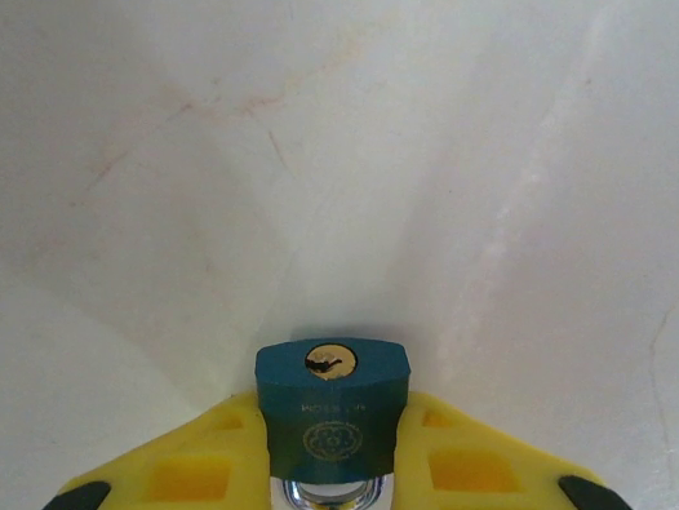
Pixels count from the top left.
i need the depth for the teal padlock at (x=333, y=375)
approx. 0.084 m
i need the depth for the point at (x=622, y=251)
approx. 0.094 m
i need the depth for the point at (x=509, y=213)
approx. 0.089 m
